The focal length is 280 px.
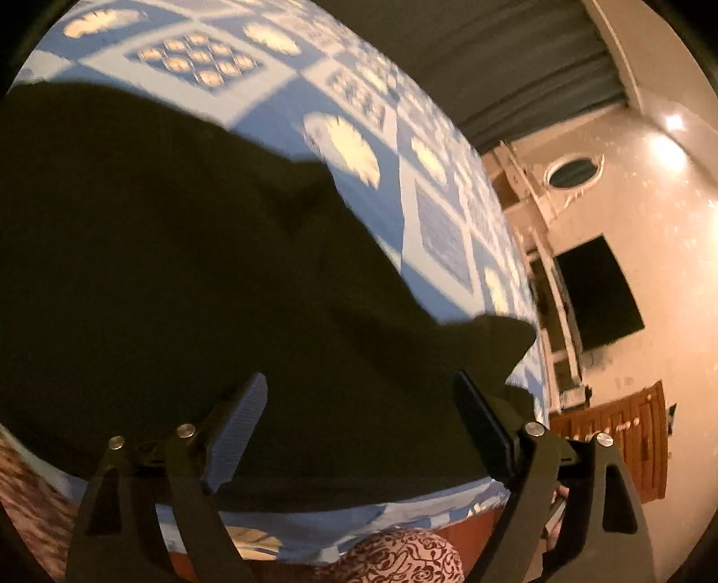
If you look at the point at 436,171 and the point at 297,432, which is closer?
the point at 297,432

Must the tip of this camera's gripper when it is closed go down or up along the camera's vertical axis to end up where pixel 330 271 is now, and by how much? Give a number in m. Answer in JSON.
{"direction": "up", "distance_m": 0.056}

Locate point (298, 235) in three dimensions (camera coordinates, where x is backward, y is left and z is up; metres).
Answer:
(-0.181, 0.042, 0.046)

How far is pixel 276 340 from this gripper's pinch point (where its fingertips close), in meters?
0.053

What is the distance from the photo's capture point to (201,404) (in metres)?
0.108

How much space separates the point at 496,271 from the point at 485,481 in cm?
48.3

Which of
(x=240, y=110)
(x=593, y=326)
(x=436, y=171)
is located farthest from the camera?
(x=593, y=326)

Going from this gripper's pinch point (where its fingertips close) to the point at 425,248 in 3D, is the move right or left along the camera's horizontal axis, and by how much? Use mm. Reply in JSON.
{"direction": "right", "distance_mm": 91}

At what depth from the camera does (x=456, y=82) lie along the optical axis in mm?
2028

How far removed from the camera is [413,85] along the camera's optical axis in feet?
3.305

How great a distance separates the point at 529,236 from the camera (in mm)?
1969

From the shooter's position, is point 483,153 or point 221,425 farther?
point 483,153

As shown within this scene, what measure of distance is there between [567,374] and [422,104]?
1699 millimetres

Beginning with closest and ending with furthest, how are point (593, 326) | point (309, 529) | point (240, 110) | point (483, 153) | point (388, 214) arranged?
point (309, 529) → point (240, 110) → point (388, 214) → point (593, 326) → point (483, 153)

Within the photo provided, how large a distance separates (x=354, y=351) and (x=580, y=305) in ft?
6.434

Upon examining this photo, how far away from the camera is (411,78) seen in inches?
81.61

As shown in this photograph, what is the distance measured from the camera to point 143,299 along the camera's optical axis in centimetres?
10.4

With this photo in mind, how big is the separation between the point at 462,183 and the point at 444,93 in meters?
2.420

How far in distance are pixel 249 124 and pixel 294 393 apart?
239mm

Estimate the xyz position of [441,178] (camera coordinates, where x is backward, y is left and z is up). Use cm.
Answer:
(-56.4, -18.7, 28.1)

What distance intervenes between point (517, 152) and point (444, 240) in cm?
321.2

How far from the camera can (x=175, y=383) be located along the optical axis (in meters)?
0.103

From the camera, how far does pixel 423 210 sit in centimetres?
41.0

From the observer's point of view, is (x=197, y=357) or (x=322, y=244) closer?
(x=197, y=357)

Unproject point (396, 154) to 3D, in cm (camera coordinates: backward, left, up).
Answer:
(-42.8, -6.5, 25.9)

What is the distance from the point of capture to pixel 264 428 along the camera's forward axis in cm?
13.0

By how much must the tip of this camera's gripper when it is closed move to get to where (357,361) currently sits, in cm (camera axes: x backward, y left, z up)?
(-5.3, 0.1, -0.5)
